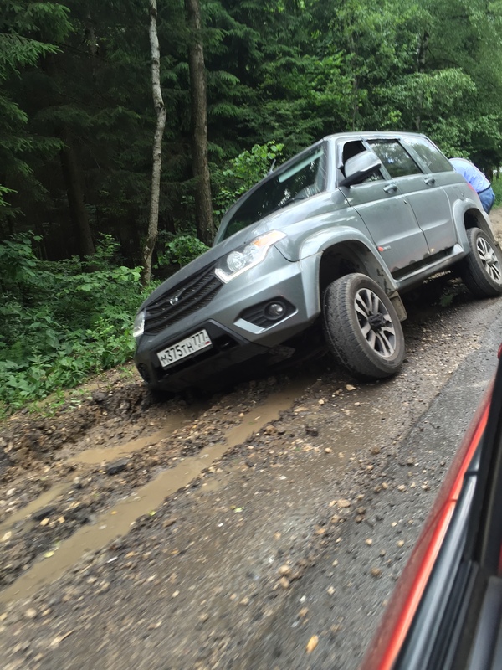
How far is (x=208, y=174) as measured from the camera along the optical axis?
11.4 m

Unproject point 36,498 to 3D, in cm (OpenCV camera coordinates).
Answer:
(-127, 97, 282)

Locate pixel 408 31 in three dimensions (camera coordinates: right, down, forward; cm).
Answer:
(577, -1110, 1745)

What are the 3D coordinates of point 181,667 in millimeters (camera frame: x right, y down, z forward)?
(-220, 1047, 1502)

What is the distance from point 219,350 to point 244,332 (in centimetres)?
25

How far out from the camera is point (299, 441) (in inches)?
114

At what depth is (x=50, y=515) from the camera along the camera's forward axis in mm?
2564

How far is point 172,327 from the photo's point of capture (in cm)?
348

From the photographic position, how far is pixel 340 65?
14062mm

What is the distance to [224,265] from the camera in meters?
3.32

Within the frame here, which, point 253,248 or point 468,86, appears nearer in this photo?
point 253,248

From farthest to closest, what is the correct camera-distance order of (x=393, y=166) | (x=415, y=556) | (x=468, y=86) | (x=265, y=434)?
(x=468, y=86)
(x=393, y=166)
(x=265, y=434)
(x=415, y=556)

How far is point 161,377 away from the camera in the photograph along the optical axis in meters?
3.69

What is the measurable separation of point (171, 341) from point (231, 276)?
25.4 inches

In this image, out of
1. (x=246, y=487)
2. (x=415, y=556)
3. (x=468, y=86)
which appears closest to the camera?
(x=415, y=556)

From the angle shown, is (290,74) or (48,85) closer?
(48,85)

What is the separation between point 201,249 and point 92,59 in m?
5.46

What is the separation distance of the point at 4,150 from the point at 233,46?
8.70 metres

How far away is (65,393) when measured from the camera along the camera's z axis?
478 centimetres

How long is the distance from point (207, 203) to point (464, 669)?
11285mm

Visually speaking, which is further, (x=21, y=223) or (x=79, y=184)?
(x=21, y=223)

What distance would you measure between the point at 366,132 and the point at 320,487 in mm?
3840

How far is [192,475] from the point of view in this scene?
273 centimetres
